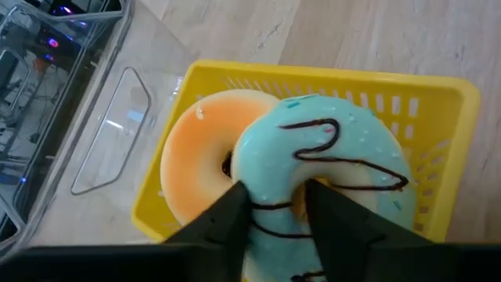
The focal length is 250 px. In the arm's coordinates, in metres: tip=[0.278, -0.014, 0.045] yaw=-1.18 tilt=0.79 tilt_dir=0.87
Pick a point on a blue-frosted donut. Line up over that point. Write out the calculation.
Blue-frosted donut: at (329, 149)
Where the gripper would land: (276, 187)
Offset right in the image ≈ 0.026 m
Offset up in the image ≈ 0.010 m
Image right, in the arm's axes = (cos(yaw), sin(yaw)) = (cos(-1.18), sin(-1.18)) = (0.381, -0.925)
Image up, in the arm's axes = (-sin(yaw), cos(yaw)) = (0.925, 0.381)
Move = offset right × image right + offset up × image up = 0.026 × (0.381, -0.925) + 0.010 × (0.925, 0.381) = (0.019, -0.020) m
Target = tip + move = (0.278, -0.014) + (0.019, -0.020) = (0.297, -0.034) m
Length of the move = √(0.019² + (-0.020)²) = 0.028 m
Lined up before moving (within 0.02 m)? 0.028 ≥ 0.02, so no
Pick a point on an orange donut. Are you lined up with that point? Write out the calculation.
Orange donut: at (199, 157)
Where the gripper would land: (276, 187)
Offset right in the image ≈ -0.040 m
Offset up in the image ≈ 0.018 m
Image right, in the arm's axes = (cos(yaw), sin(yaw)) = (cos(-1.18), sin(-1.18)) = (0.381, -0.925)
Image up, in the arm's axes = (-sin(yaw), cos(yaw)) = (0.925, 0.381)
Move = offset right × image right + offset up × image up = -0.040 × (0.381, -0.925) + 0.018 × (0.925, 0.381) = (0.001, 0.044) m
Target = tip + move = (0.278, -0.014) + (0.001, 0.044) = (0.279, 0.030) m
Length of the move = √(0.001² + 0.044²) = 0.044 m
Lined up (within 0.02 m)? 0.044 ≥ 0.02, so no
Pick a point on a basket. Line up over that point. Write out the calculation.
Basket: at (438, 86)
Where the gripper would land: (276, 187)
Offset right in the image ≈ 0.065 m
Offset up in the image ≈ 0.033 m
Image right, in the arm's axes = (cos(yaw), sin(yaw)) = (cos(-1.18), sin(-1.18)) = (0.381, -0.925)
Image up, in the arm's axes = (-sin(yaw), cos(yaw)) = (0.925, 0.381)
Move = offset right × image right + offset up × image up = 0.065 × (0.381, -0.925) + 0.033 × (0.925, 0.381) = (0.055, -0.048) m
Target = tip + move = (0.278, -0.014) + (0.055, -0.048) = (0.333, -0.062) m
Length of the move = √(0.055² + (-0.048)²) = 0.073 m
Lined up before moving (within 0.02 m)? 0.073 ≥ 0.02, so no
